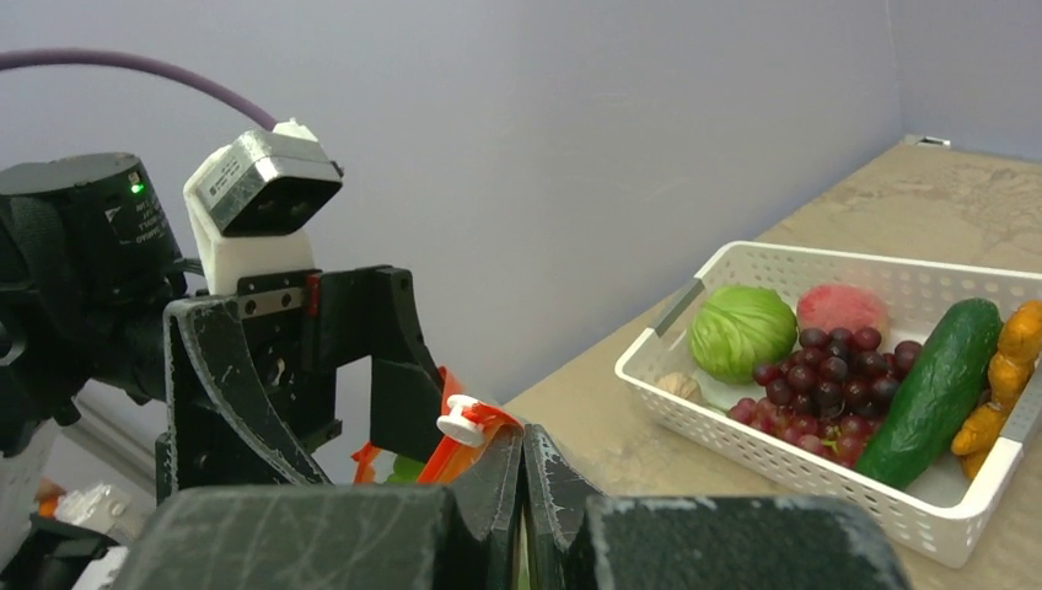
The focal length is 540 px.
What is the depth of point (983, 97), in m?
0.61
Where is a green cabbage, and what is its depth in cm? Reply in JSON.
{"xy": [744, 326], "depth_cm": 48.5}
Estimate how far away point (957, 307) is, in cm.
37.5
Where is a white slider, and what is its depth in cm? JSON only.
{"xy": [457, 427], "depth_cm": 14.1}
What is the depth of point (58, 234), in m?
0.22
